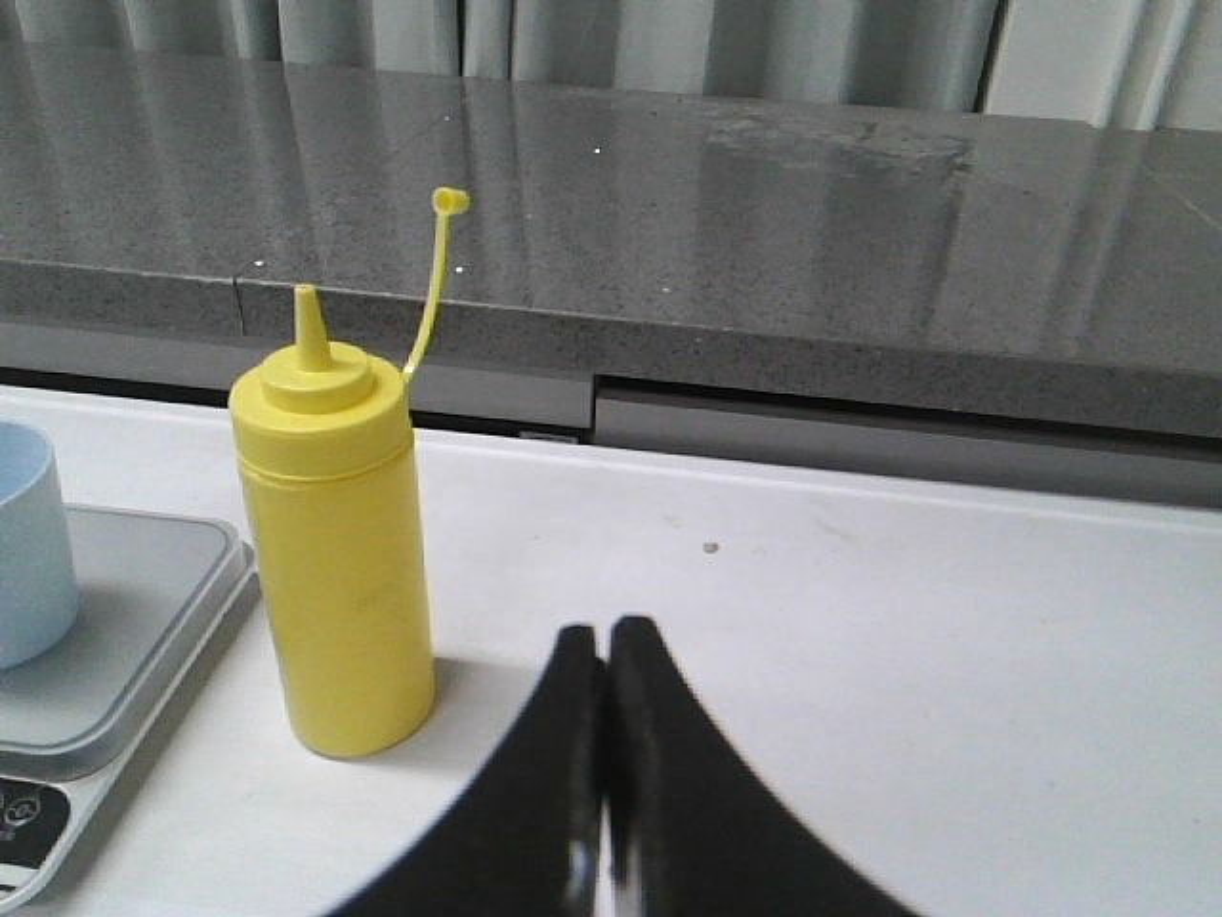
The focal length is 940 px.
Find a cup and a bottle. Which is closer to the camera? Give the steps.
Cup: pixel (41, 600), depth: about 37.5 cm
Bottle: pixel (325, 438), depth: about 31.2 cm
Compare the depths: 31.2 < 37.5
Closer: bottle
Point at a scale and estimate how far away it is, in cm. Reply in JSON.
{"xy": [159, 577], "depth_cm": 43.3}
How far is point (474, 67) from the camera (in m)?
1.099
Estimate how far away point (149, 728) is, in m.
0.403
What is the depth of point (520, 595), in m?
0.490
